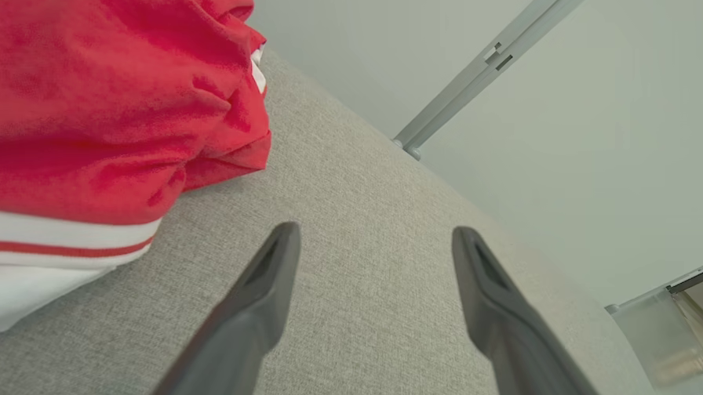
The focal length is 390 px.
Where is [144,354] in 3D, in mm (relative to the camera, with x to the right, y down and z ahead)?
(-83, 63, 150)

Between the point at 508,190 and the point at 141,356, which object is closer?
the point at 141,356

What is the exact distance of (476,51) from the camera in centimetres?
66.8

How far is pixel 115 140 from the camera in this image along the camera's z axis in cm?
12.9

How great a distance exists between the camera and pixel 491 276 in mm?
80

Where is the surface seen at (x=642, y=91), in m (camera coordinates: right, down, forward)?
(0.554, -0.204, 0.708)

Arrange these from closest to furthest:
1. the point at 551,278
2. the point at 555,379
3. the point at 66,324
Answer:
the point at 555,379, the point at 66,324, the point at 551,278

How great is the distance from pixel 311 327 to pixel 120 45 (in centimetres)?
15.2

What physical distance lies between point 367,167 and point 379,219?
0.062 m

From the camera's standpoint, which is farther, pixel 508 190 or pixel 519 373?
pixel 508 190

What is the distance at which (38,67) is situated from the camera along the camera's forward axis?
4.43 inches

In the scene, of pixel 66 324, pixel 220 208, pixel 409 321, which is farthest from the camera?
pixel 409 321

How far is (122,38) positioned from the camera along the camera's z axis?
0.430 feet

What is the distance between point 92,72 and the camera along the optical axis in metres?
0.118

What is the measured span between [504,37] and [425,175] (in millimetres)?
374

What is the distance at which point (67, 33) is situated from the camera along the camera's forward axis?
0.117 m

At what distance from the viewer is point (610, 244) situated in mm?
994

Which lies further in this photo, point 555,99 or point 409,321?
point 555,99

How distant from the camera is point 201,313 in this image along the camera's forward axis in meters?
0.173

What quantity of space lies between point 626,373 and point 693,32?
587 mm

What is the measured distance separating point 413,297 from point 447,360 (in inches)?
1.91

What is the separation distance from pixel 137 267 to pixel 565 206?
0.965m

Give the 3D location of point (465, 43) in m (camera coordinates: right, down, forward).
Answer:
(0.196, -0.264, 0.660)
